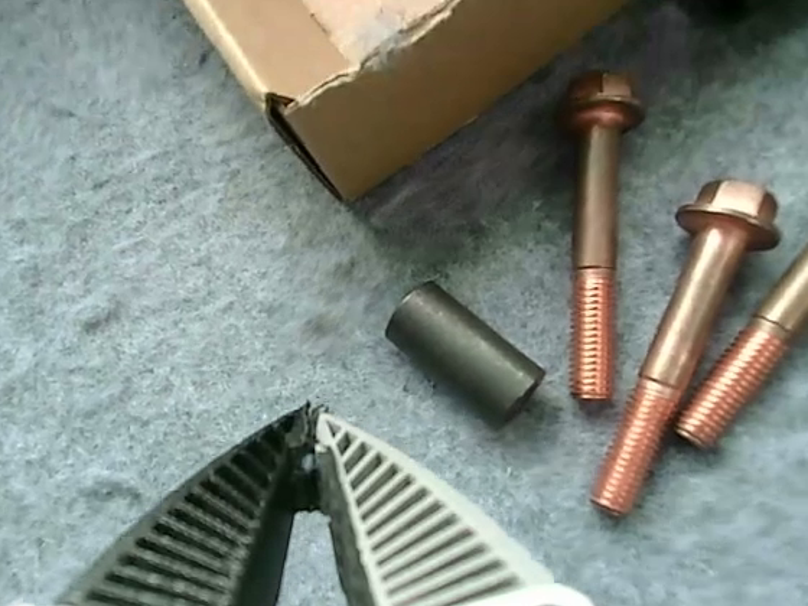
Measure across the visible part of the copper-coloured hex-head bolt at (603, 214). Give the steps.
Physical size ≈ 7.4 cm
Endpoints: (603, 72), (603, 400)
Size in the image = 400 - 72 = 328 px
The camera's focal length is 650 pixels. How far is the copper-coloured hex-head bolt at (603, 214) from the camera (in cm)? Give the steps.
Distance from the camera = focal length * physical size / size in the image = 650 * 7.4 / 328 = 14.7 cm
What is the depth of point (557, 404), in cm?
15.0
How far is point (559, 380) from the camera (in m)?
0.151
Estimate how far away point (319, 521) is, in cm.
15.9
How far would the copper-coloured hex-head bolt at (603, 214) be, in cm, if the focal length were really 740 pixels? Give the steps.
Distance from the camera = focal length * physical size / size in the image = 740 * 7.4 / 328 = 16.7 cm
